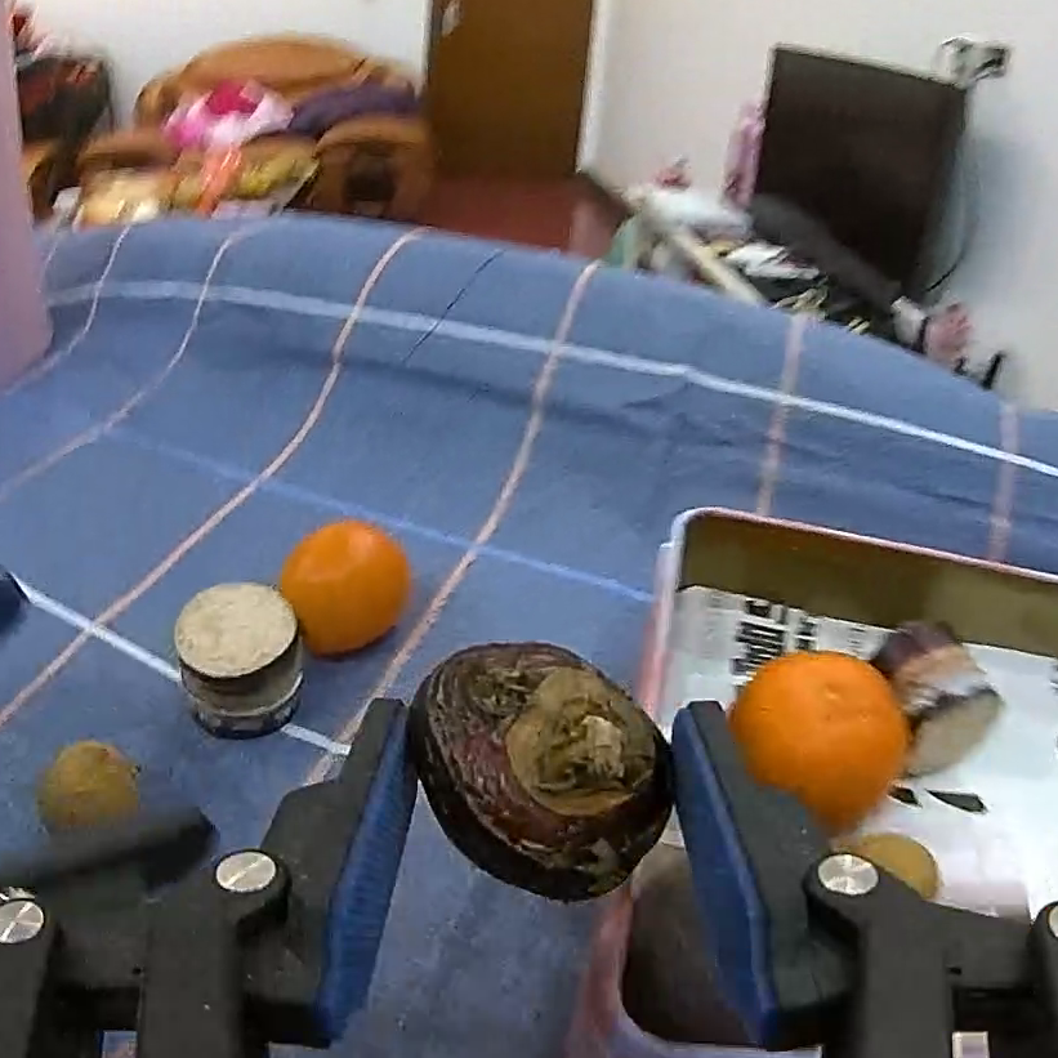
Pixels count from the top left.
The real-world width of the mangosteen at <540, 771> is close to 4.1 cm.
